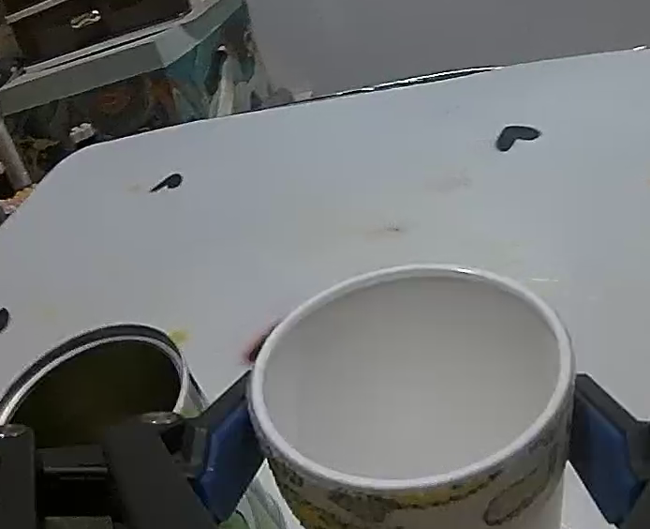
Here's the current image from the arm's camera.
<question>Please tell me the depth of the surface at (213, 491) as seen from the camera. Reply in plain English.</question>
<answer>The surface at (213, 491) sits about 4.2 inches away.</answer>
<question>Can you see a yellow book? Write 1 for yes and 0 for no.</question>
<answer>0</answer>
